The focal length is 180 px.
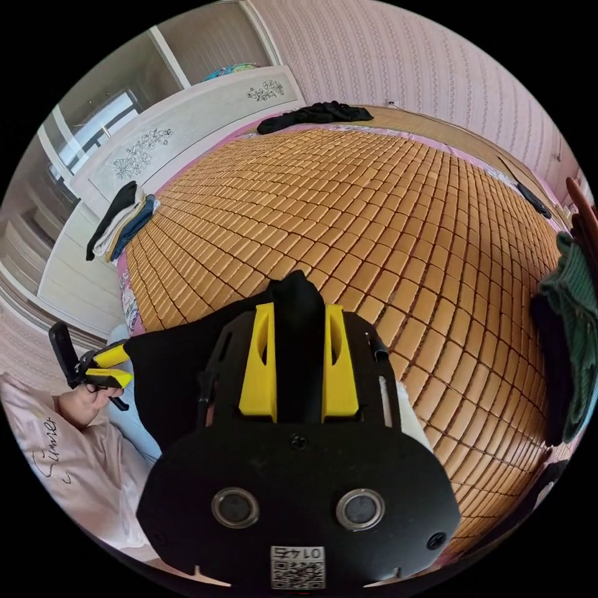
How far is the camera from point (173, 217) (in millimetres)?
476

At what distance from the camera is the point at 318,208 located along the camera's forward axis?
0.992 feet

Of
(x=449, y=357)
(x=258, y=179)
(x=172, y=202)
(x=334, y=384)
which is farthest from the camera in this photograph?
(x=172, y=202)

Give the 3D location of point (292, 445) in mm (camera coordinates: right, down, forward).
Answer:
(-1, 43, 44)

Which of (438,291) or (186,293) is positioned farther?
(186,293)

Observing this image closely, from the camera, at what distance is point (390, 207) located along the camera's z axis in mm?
266

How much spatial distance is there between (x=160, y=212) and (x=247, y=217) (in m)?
0.575

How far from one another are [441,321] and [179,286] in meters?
0.442

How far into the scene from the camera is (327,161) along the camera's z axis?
38.6cm

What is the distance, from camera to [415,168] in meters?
0.308

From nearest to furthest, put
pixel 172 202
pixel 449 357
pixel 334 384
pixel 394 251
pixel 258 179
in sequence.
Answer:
1. pixel 334 384
2. pixel 449 357
3. pixel 394 251
4. pixel 258 179
5. pixel 172 202

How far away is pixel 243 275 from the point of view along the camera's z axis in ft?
0.898

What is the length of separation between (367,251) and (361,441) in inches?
9.66

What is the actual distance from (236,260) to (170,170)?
1257 mm

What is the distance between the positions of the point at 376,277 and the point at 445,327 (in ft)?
0.366

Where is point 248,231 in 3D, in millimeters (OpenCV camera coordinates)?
(-95, -144, 324)

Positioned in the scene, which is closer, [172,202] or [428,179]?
[428,179]

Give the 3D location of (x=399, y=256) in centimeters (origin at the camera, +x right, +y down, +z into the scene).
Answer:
(14.9, -6.9, 22.3)

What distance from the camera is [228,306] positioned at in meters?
0.241

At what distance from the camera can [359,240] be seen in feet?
0.822

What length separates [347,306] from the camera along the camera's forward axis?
211 mm

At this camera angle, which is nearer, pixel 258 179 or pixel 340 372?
pixel 340 372

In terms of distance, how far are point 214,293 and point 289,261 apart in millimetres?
136
